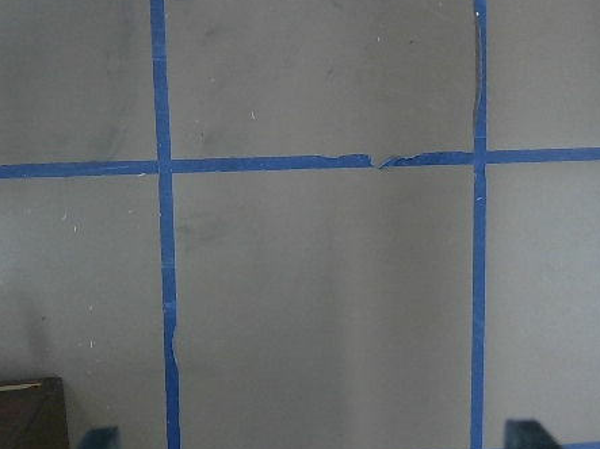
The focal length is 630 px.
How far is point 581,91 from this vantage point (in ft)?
1.622

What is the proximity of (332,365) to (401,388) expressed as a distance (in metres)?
0.059

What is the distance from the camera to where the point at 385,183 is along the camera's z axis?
1.576 feet

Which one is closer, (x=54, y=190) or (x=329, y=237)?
(x=54, y=190)

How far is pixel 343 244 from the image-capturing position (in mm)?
481

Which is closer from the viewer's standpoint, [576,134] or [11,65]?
[11,65]

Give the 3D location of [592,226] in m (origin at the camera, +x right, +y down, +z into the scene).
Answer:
(0.229, 0.001, 0.509)

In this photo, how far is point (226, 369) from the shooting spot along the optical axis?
0.480 m

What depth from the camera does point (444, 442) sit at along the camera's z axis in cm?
51.3

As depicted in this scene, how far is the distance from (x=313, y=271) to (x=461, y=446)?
0.188 meters

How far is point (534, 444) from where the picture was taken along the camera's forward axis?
13.5 cm

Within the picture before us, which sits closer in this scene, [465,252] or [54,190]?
[54,190]

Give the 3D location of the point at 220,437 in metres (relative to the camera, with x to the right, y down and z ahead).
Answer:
(-0.062, 0.164, 0.485)

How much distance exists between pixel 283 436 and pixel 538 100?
1.064ft

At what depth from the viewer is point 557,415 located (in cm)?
52.5

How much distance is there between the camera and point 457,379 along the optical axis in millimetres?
508

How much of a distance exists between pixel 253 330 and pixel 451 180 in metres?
0.189

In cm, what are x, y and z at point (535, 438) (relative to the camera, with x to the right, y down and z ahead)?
(5.0, 4.5, 13.8)

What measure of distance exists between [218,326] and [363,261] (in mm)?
121

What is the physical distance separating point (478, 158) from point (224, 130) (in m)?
0.195

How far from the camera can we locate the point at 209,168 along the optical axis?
0.459m
